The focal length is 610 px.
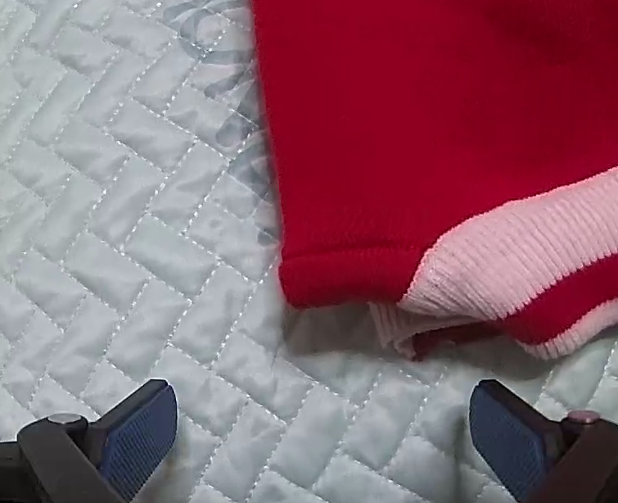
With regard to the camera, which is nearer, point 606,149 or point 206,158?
point 606,149

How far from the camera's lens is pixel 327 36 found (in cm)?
18.4

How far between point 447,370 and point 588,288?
0.054 metres

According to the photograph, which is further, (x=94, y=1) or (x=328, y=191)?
(x=94, y=1)

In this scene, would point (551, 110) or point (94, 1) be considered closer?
point (551, 110)

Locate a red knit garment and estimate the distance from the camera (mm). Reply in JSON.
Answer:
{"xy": [537, 13], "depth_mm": 174}

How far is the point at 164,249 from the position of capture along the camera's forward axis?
205mm

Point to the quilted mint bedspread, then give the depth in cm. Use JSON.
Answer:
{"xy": [3, 95], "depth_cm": 22.2}

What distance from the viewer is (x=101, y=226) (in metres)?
0.208

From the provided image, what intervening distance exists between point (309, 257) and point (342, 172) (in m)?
0.027

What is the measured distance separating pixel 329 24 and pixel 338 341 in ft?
0.334

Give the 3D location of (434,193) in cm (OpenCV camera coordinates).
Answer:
(3.5, -1.6, 16.9)

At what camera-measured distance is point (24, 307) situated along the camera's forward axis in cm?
20.4

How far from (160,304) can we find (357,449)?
0.266 ft

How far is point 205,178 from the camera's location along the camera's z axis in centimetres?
21.0

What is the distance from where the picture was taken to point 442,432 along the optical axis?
188 millimetres

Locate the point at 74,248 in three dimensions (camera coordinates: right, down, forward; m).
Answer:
(-0.084, -0.001, 0.207)

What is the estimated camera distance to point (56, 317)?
0.203 m

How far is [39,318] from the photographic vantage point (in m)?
0.203
